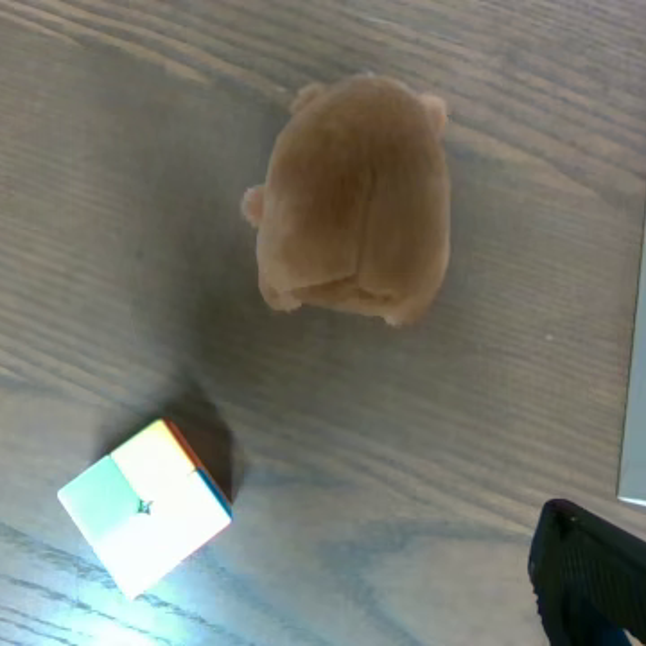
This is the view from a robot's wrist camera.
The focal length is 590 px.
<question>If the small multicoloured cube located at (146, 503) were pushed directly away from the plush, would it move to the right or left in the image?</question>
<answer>Left.</answer>
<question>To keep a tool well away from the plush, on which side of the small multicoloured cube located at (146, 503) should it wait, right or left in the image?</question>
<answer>Left.</answer>
